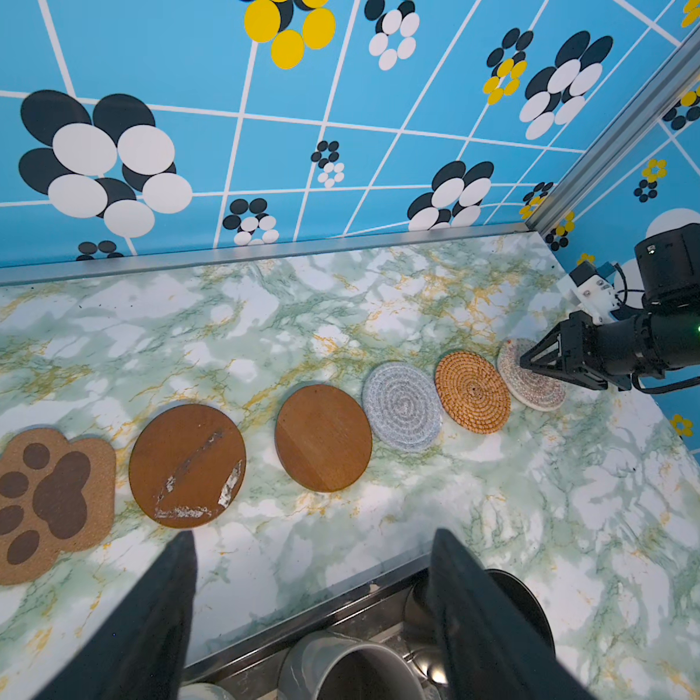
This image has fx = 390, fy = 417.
In order to align with the paw-shaped coaster located at column 37, row 497, should the arm translate left or right? Reply in plain English.
Answer:
Left, I think.
Measured only along the gripper's pointing direction, how far away from the fingertips is the paw-shaped coaster located at column 37, row 497? Reply in plain English.
Answer:
18.4 cm in the pointing direction.
